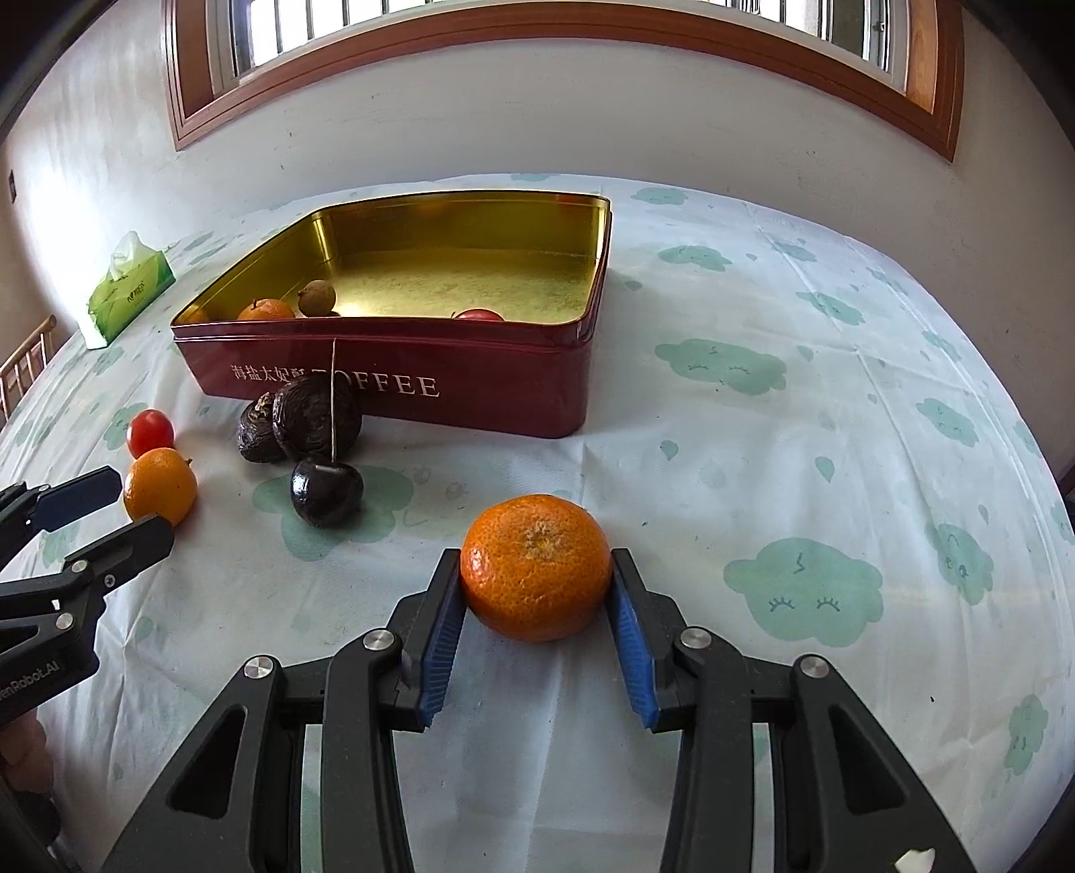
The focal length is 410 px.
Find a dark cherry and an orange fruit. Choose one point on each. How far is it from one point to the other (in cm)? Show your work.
Dark cherry: pixel (326, 489), depth ≈ 12.7 cm
Orange fruit: pixel (535, 562), depth ≈ 9.8 cm
Difference across the image ≈ 7.2 cm
Depth difference = 12.7 − 9.8 = 2.9 cm
Total distance = √(difference across the image² + depth difference²) = √(7.2² + 2.9²) = 7.8 cm
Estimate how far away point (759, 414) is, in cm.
17.2
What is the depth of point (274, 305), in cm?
19.1
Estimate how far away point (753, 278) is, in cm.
26.8
